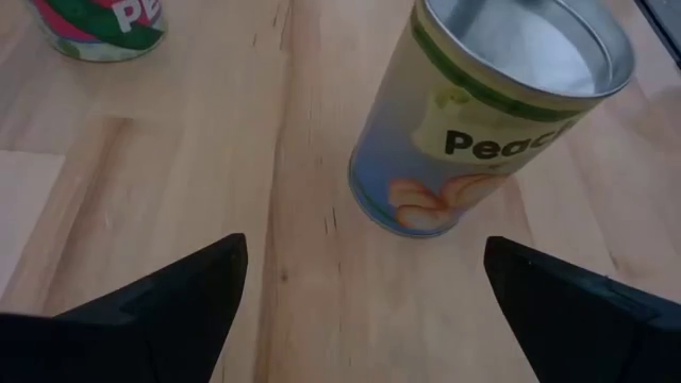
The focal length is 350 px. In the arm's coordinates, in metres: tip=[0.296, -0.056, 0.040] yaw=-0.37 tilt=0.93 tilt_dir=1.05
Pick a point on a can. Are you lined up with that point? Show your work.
Can: at (102, 31)
Spot straight below the gripper: (344, 299)
Error right in the image ≈ -0.131 m
Error up in the image ≈ 0.121 m
Image right, in the arm's axes = (cos(yaw), sin(yaw)) = (cos(-0.37), sin(-0.37)) = (0.932, -0.362)
Image up, in the arm's axes = (-sin(yaw), cos(yaw)) = (0.362, 0.932)
Move = error right × image right + error up × image up = -0.131 × (0.932, -0.362) + 0.121 × (0.362, 0.932) = (-0.078, 0.160) m
Target = tip + move = (0.296, -0.056) + (-0.078, 0.160) = (0.218, 0.104) m
Distance to move = √((-0.078)² + 0.160²) = 0.178 m
Lined up (within 0.02 m)? 0.178 ≥ 0.02, so no
